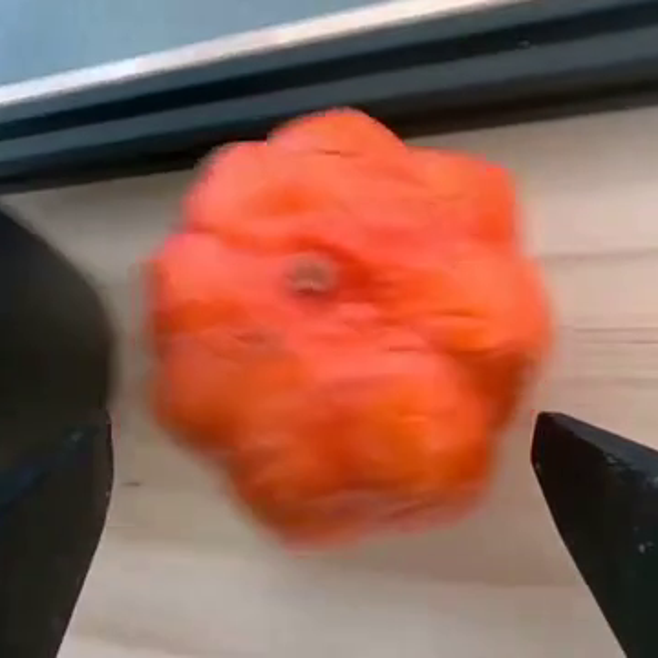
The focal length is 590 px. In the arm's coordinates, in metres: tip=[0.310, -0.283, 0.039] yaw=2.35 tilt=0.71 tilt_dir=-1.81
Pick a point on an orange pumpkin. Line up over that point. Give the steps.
Orange pumpkin: at (337, 329)
Spot straight below the gripper: (333, 433)
Error right in the image ~ 0.007 m
Error up in the image ~ 0.014 m
Image right, in the arm's axes = (cos(yaw), sin(yaw)) = (cos(2.35), sin(2.35)) = (-0.703, 0.711)
Image up, in the arm's axes = (-sin(yaw), cos(yaw)) = (-0.711, -0.703)
Move = error right * image right + error up * image up = 0.007 * (-0.703, 0.711) + 0.014 * (-0.711, -0.703) = (-0.015, -0.005) m
New position = tip + move = (0.310, -0.283) + (-0.015, -0.005) = (0.295, -0.288) m
Distance to move = sqrt((-0.015)**2 + (-0.005)**2) = 0.016 m
Lined up before the move (within 0.02 m)? 0.016 < 0.02, so yes
